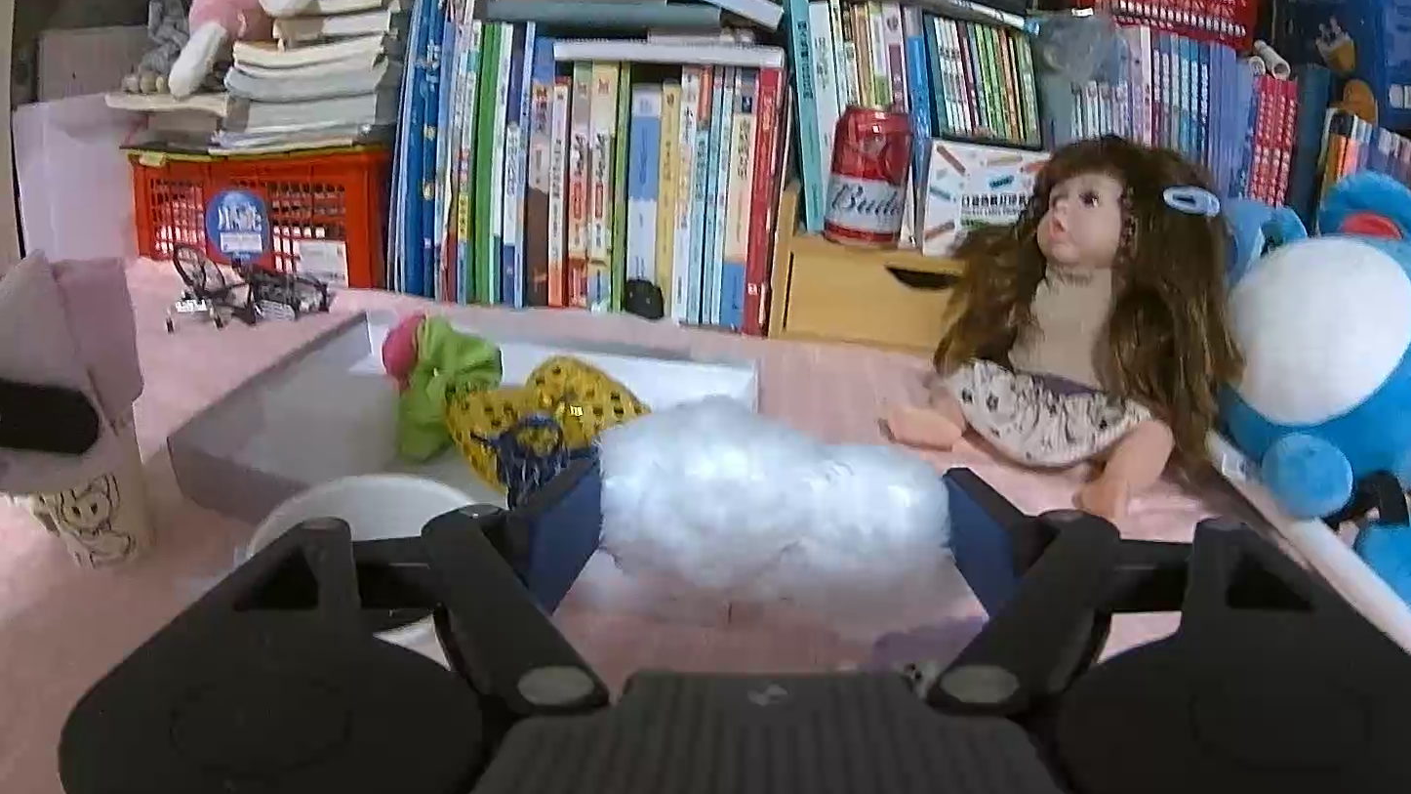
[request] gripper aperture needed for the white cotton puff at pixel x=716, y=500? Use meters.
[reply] About 0.033 meters across.
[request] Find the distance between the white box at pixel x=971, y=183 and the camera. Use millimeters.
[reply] 584 millimeters.
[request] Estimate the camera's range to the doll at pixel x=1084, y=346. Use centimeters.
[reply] Looks like 43.5 centimeters.
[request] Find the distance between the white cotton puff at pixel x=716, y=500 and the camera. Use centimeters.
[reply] 12.6 centimeters from the camera.
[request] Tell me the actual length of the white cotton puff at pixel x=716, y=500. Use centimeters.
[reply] Approximately 6.5 centimeters.
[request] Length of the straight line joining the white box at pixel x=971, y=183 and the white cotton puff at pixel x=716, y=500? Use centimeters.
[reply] Close to 50.9 centimeters.
